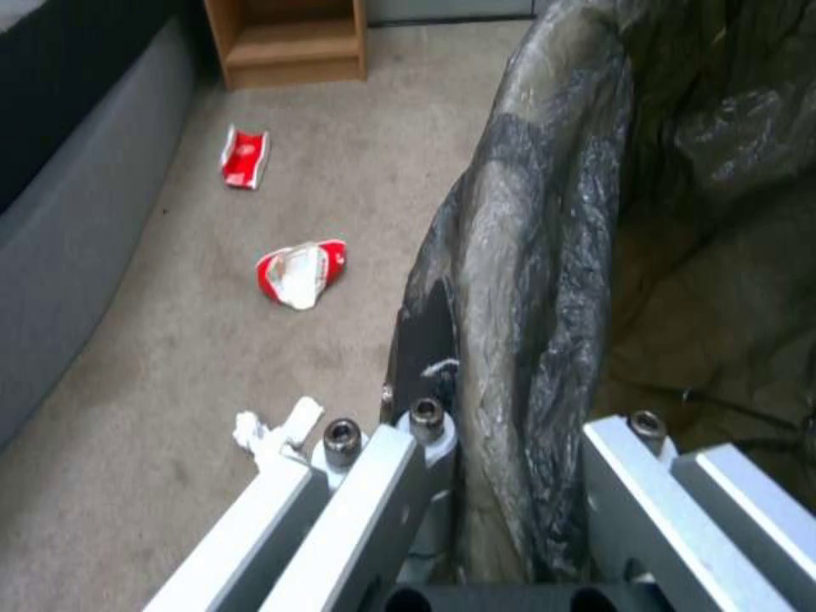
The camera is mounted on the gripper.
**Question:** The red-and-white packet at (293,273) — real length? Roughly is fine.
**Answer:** 146 millimeters

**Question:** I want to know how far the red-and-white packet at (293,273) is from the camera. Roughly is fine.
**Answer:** 713 millimeters

